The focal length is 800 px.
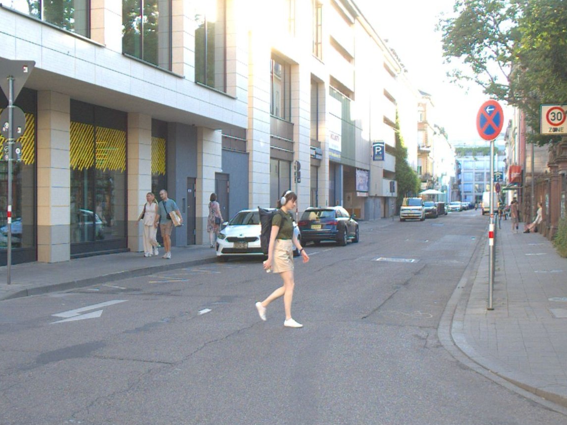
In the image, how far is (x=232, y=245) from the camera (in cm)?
2197

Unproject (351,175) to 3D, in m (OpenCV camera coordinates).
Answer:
(5.41, -2.85, 65.31)

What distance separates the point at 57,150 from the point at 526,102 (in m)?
29.9

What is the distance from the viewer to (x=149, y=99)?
19996 millimetres

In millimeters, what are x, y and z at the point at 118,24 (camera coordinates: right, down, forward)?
(-3799, -4135, 18167)

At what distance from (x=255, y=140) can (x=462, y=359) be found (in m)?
25.0

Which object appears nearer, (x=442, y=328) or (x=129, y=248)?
(x=442, y=328)

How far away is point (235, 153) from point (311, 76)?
532 inches

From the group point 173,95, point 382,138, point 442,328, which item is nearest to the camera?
point 442,328

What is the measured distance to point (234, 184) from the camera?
102 ft

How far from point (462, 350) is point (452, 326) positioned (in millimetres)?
1879

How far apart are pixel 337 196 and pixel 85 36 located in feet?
124

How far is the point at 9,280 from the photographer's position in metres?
15.4

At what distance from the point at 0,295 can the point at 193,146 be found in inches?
566

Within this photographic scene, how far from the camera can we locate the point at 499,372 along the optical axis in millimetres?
8407

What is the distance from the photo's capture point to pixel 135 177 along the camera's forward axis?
22868 mm

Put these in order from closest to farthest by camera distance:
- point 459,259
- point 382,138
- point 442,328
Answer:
point 442,328
point 459,259
point 382,138

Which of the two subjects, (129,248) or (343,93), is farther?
(343,93)

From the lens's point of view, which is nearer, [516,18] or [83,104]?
[516,18]

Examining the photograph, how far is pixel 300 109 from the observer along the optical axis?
41425 millimetres

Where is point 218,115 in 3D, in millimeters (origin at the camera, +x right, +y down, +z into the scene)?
(-2036, -2894, 25157)

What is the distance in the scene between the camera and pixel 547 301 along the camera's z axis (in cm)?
1322

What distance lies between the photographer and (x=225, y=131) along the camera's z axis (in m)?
28.1
